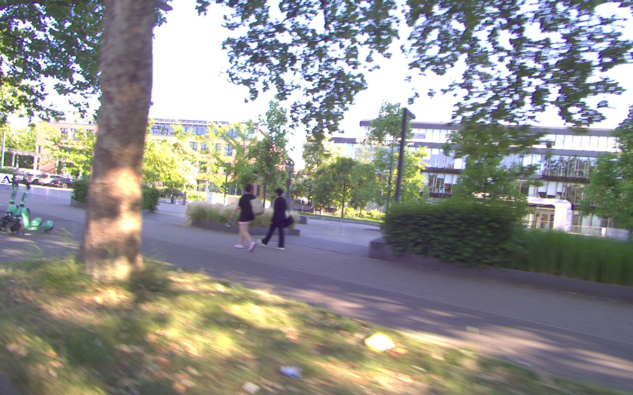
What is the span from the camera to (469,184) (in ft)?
52.8

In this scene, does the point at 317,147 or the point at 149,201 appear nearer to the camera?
the point at 317,147

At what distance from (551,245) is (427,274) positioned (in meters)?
2.70

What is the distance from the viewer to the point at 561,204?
140 feet

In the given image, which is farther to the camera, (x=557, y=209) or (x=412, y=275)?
(x=557, y=209)

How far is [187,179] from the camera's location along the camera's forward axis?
140 ft

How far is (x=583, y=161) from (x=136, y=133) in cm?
6153

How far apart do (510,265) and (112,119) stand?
802 cm

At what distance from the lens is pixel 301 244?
1151 centimetres

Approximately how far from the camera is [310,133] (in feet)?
39.1

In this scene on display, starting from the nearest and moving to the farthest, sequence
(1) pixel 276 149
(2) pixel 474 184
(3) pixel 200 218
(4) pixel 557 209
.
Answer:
(3) pixel 200 218 → (2) pixel 474 184 → (1) pixel 276 149 → (4) pixel 557 209

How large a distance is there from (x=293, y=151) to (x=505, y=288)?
15.3 meters

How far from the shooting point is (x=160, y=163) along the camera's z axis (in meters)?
40.4

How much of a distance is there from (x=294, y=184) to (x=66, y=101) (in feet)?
90.2

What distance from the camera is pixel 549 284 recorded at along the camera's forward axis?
7287mm

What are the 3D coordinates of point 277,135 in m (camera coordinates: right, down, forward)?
(-2.10, -3.27, 20.04)

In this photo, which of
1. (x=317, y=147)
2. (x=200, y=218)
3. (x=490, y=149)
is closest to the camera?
(x=490, y=149)

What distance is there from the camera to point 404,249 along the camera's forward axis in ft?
29.2

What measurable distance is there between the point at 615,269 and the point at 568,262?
0.78 m

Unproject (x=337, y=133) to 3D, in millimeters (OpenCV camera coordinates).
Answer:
(614, -1784, 10576)

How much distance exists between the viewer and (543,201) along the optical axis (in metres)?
42.2

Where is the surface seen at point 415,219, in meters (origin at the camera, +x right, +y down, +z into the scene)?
(2.48, 0.53, 8.92)

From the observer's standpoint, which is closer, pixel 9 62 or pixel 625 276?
pixel 625 276
